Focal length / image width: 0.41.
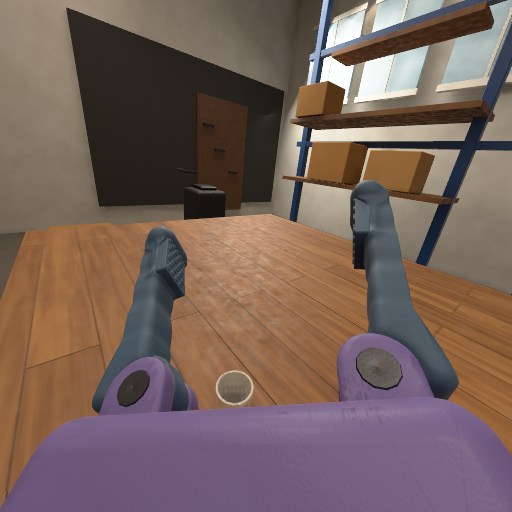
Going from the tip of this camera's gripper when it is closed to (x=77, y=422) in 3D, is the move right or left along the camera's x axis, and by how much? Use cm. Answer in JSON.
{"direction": "left", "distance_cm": 4.1}

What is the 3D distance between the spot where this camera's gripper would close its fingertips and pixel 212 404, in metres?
0.49

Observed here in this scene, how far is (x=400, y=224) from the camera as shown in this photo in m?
3.82

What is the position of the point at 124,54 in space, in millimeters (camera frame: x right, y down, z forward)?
(-1892, -2899, 3250)

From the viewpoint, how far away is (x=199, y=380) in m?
0.53

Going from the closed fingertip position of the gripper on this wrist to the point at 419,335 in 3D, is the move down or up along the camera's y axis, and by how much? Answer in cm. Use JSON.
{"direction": "down", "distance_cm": 3.8}

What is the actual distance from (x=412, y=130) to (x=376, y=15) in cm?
183.7

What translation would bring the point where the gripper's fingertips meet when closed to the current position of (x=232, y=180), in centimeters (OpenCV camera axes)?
(-52.3, -165.5, 487.2)

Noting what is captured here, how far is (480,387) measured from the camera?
1.919 ft

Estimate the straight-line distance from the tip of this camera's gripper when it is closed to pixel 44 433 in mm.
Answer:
571

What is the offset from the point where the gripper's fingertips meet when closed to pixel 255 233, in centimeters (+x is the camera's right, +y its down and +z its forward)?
(-0.6, -14.8, 153.1)

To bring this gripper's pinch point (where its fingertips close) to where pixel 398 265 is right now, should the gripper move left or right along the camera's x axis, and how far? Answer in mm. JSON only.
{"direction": "right", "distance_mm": 46}

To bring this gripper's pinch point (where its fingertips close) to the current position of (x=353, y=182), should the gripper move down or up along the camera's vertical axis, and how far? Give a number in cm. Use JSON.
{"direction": "up", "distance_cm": 91.8}

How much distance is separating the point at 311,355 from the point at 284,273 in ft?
1.65

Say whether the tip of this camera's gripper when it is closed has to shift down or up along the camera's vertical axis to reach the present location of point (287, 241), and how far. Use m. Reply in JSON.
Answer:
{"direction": "up", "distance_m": 0.082}

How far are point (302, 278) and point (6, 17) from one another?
444.7 cm

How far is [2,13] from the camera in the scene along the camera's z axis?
8.392ft

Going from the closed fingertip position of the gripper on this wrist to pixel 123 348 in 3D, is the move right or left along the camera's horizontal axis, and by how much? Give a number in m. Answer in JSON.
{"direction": "left", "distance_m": 0.048}

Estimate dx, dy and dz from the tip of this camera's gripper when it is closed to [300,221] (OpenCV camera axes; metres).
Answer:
(1.084, -0.824, 5.377)

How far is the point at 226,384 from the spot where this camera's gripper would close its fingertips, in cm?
44.1
